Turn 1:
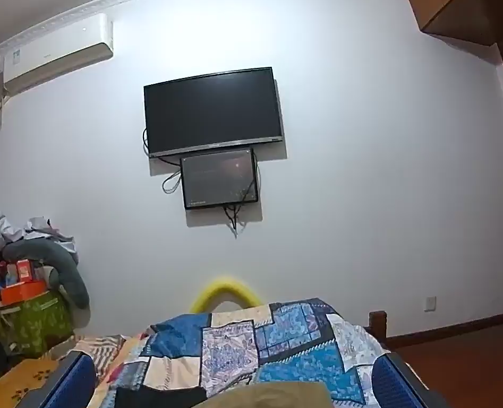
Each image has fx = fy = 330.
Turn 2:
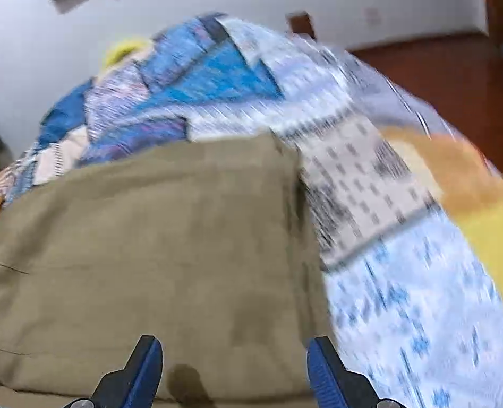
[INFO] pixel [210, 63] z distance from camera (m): 0.6
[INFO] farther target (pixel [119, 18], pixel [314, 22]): pixel [314, 22]
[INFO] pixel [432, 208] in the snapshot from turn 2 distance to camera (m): 0.2
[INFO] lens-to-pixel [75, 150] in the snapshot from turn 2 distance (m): 0.7
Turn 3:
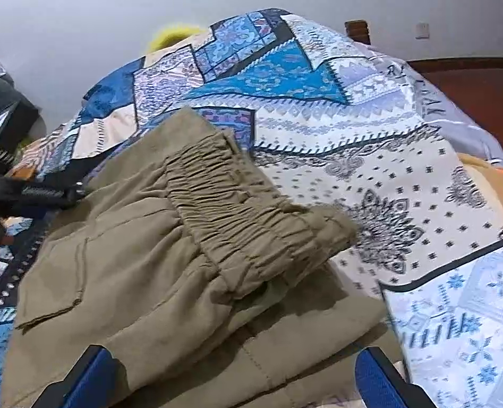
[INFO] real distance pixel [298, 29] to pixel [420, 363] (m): 0.6
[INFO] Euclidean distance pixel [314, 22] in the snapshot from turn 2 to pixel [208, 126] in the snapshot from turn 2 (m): 1.4
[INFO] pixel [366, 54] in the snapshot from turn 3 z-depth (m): 0.5
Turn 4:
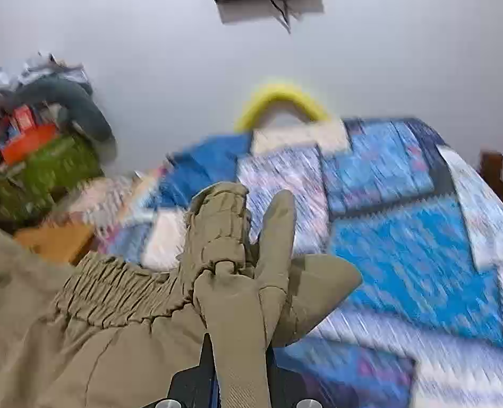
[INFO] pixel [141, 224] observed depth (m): 0.6
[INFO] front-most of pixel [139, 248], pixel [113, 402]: pixel [113, 402]
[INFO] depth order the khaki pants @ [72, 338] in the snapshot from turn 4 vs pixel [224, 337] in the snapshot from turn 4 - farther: khaki pants @ [72, 338] in the snapshot from turn 4
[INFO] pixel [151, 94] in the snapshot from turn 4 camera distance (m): 1.5
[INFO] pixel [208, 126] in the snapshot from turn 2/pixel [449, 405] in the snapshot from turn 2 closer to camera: pixel [449, 405] in the snapshot from turn 2
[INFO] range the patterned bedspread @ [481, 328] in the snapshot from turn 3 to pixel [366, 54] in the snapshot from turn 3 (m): 0.5
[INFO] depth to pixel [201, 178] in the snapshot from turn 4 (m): 0.7
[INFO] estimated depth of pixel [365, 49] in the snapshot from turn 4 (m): 1.2
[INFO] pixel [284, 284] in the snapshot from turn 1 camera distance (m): 1.8
